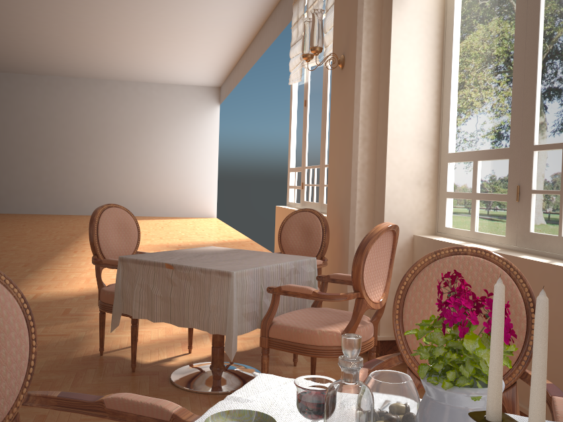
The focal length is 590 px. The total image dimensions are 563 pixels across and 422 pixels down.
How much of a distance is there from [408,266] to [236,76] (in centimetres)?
1128

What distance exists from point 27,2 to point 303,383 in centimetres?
1063

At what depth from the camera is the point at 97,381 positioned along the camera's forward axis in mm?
3153

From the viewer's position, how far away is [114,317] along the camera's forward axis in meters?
3.13

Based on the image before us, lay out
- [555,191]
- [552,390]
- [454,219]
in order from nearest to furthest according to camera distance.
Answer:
[552,390], [555,191], [454,219]

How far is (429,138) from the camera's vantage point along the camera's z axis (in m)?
3.69

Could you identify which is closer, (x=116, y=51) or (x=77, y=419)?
(x=77, y=419)

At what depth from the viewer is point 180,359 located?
142 inches

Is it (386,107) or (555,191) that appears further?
(386,107)

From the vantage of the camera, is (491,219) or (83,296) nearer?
(491,219)

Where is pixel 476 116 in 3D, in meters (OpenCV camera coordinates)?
(1.10, -0.53, 3.30)

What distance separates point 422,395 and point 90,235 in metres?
2.13

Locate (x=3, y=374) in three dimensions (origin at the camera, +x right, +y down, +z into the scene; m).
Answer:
(-0.56, 0.33, 1.19)

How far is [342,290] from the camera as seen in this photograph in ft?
13.0

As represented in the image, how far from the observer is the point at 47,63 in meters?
15.0

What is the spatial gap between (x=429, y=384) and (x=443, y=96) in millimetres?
3190

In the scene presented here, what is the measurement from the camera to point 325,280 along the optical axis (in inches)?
125

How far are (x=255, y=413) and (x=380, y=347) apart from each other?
283 cm

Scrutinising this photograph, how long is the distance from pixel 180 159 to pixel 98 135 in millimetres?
2461

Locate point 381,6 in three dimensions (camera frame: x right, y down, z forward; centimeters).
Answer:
(64, -132, 377)

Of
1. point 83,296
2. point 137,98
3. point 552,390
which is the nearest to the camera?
point 552,390

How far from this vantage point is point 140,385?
3115 mm

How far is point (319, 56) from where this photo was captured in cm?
656
